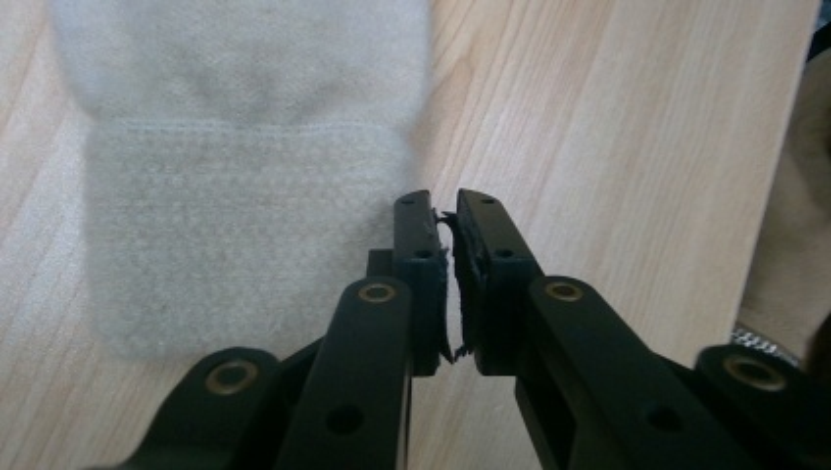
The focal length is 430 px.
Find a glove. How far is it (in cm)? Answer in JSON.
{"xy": [251, 96], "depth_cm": 10.7}
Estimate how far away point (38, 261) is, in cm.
10.2
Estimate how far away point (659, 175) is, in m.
0.14
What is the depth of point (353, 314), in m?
0.07
